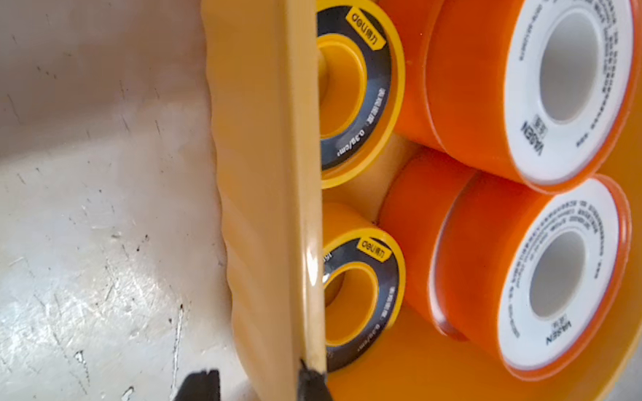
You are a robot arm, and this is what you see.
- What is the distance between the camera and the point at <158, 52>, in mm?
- The point at <158, 52> sits about 124 mm away.
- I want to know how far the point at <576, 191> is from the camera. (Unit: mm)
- 176 mm.
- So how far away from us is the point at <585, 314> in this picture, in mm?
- Somewhere near 202 mm.
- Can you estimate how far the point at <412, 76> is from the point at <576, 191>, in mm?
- Estimated: 66 mm.
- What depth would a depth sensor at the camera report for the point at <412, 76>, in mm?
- 156 mm from the camera.
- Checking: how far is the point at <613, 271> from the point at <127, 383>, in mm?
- Roughly 176 mm in a straight line.
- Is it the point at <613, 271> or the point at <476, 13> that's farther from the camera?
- The point at <613, 271> is farther.
